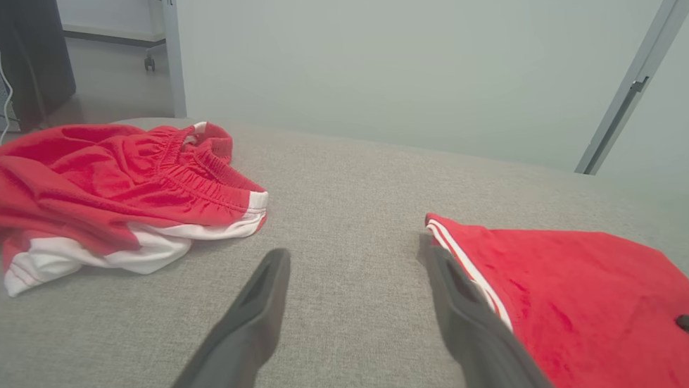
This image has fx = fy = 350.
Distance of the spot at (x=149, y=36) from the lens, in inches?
95.9 in
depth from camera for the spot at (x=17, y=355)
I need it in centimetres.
18.6 cm
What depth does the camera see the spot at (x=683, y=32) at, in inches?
26.9 in
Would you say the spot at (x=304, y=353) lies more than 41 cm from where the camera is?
no
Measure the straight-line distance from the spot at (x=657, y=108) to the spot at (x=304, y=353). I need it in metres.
0.986 m
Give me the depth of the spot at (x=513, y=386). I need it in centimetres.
6.0 cm
